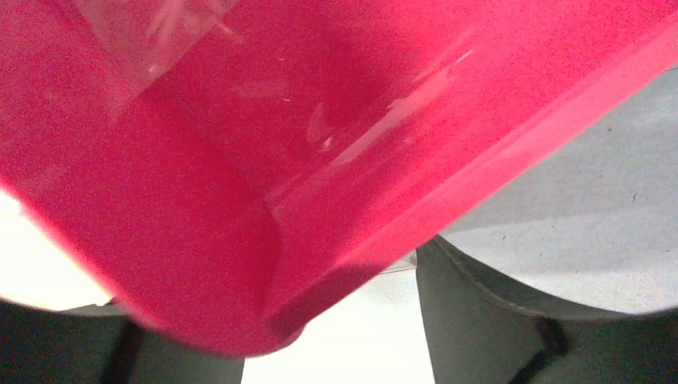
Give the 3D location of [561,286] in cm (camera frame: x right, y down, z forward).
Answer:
(10.3, 4.4, 16.0)

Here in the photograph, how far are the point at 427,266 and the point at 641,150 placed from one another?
111 mm

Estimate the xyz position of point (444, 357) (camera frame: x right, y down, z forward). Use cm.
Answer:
(2.7, 4.3, 9.0)

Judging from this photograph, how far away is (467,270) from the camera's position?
0.093 m

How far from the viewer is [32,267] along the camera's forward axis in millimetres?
157

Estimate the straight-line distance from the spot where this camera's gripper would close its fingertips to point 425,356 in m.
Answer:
0.061

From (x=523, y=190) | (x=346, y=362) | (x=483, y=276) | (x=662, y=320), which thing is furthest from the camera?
(x=346, y=362)

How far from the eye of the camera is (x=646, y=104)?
137 millimetres

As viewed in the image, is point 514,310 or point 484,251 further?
point 484,251

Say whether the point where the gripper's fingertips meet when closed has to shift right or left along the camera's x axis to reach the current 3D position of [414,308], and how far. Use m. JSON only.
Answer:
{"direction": "right", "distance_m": 0.036}

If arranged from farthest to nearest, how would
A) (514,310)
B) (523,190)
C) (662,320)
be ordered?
(523,190) → (514,310) → (662,320)

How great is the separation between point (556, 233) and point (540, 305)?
10.2 centimetres

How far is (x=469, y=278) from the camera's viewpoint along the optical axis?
0.088 metres

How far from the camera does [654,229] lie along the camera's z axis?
0.498 ft

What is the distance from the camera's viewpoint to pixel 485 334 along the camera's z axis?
0.063 metres

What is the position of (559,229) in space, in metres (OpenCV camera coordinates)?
(0.096, 0.016, 0.152)

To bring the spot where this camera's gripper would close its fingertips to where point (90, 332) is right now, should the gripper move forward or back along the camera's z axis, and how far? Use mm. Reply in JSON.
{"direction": "back", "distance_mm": 107}

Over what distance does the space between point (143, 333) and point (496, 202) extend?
0.456 feet

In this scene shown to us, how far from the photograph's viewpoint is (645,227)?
0.152 meters

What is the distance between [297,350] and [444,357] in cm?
10.1

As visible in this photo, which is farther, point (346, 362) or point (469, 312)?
point (346, 362)

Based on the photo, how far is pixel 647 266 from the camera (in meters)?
0.157

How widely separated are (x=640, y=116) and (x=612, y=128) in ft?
0.037

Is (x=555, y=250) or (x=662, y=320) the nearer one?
(x=662, y=320)

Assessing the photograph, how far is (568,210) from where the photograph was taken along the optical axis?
0.150 meters

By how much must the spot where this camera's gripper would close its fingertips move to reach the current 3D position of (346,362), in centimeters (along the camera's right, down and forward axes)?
(0.4, 6.9, 2.3)

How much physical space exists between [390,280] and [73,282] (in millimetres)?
148
